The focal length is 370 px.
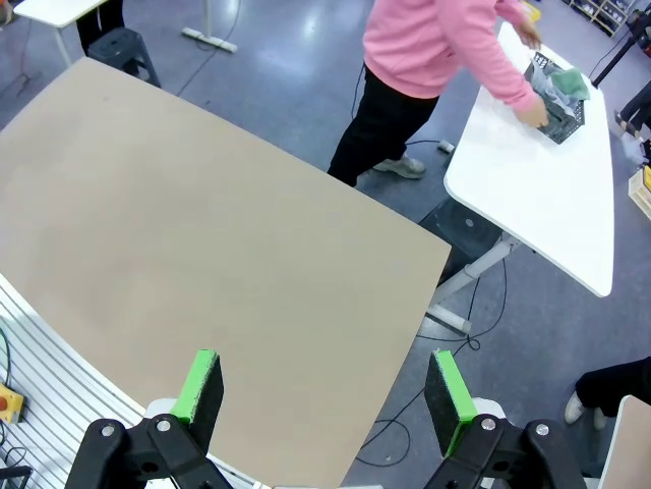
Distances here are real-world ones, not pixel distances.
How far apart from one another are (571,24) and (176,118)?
218.50 inches

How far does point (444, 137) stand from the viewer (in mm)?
2140

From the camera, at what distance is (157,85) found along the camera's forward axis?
1.908 meters

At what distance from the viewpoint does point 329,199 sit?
0.771 meters

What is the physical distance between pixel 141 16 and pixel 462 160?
280.3 cm

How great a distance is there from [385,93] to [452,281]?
2.416 ft

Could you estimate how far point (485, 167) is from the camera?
90.4cm

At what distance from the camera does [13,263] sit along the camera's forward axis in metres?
0.588

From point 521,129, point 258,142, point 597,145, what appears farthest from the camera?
point 597,145

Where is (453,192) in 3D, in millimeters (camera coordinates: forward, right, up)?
(849, 304, 144)

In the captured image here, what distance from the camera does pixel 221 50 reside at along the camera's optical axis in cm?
216.1

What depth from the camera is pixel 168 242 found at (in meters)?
0.672

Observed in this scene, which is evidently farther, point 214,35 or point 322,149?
point 214,35

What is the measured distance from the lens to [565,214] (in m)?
0.900

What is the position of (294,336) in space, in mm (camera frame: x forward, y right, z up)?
(646, -59, -152)

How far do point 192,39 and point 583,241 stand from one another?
2586 mm

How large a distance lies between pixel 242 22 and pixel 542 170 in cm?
236.9

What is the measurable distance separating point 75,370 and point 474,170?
3.545ft

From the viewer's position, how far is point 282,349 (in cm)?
63.3

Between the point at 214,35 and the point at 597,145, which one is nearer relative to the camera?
the point at 597,145

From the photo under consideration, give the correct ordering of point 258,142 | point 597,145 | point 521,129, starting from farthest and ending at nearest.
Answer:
1. point 597,145
2. point 521,129
3. point 258,142

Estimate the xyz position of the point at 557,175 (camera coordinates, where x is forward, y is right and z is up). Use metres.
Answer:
(0.961, 0.707, 0.232)

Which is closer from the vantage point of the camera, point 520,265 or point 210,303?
point 210,303
